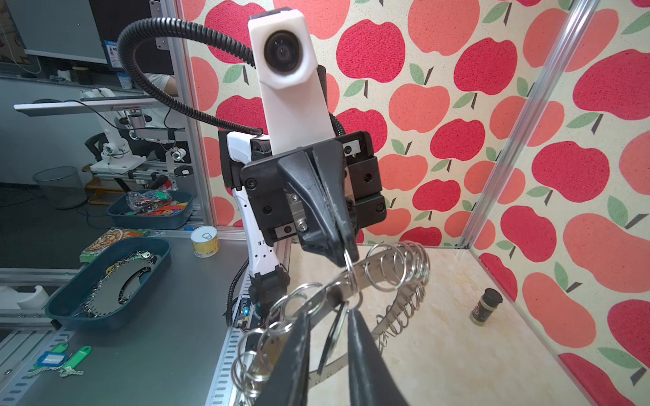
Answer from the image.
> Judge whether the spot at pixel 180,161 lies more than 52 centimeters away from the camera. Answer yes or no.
Yes.
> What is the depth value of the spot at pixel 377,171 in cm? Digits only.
17.7
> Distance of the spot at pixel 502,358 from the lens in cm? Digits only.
57.5
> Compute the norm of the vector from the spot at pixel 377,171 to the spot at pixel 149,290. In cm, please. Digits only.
69.9
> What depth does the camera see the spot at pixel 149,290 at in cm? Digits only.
59.1
